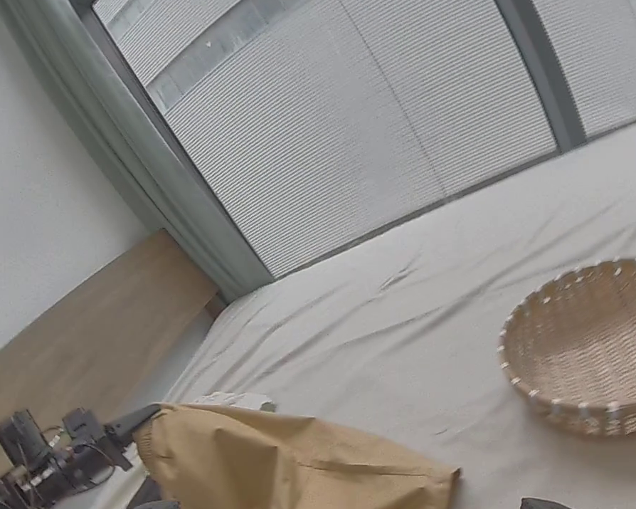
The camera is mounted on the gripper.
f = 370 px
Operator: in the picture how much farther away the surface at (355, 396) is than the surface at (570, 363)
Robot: 21.6 centimeters
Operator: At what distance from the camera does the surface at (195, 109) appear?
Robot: 155.3 centimeters
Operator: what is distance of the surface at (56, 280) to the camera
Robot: 118.7 centimeters
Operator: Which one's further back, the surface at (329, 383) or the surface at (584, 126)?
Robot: The surface at (584, 126)
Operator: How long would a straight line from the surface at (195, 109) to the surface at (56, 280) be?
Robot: 88.9 centimeters
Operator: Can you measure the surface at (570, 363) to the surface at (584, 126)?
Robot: 106.4 centimeters
